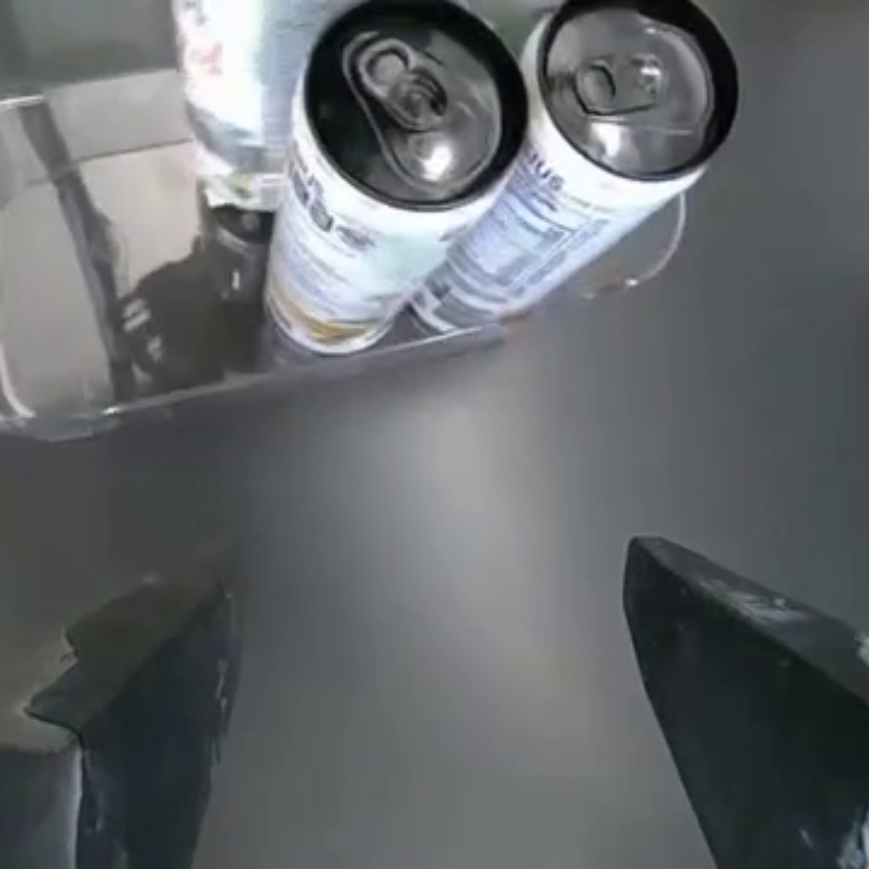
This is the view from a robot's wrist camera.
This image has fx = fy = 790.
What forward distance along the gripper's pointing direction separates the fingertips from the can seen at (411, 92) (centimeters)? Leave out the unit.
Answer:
11.1
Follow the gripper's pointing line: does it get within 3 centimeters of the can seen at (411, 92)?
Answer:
no
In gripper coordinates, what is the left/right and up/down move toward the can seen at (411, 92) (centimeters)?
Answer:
0.1 to the right and 6.8 up
